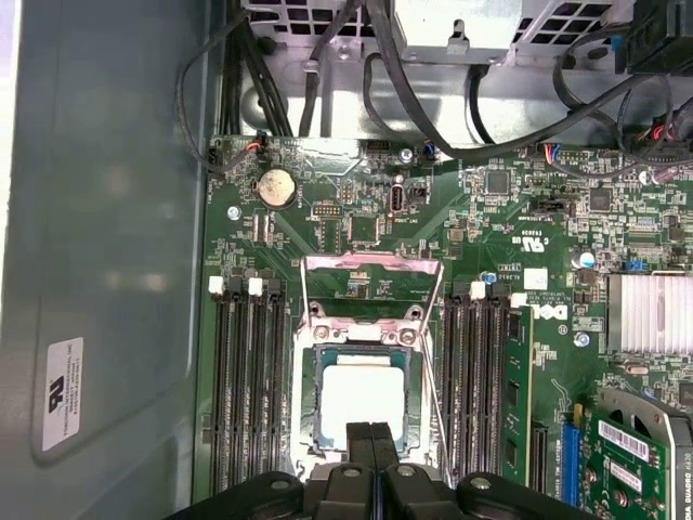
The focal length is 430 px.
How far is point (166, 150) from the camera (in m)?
0.19
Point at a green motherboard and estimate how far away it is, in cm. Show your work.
Pixel: (506, 249)
Edge pixels: (201, 319), (614, 326)
Apparent size = sqrt((614 - 201)^2 + (326 - 319)^2) = 413 px
Actual size ≈ 22.7 cm
Distance = focal length * actual size / apparent size = 430 * 22.7 / 413 = 23.6 cm
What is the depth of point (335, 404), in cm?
22.5
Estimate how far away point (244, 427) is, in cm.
23.3
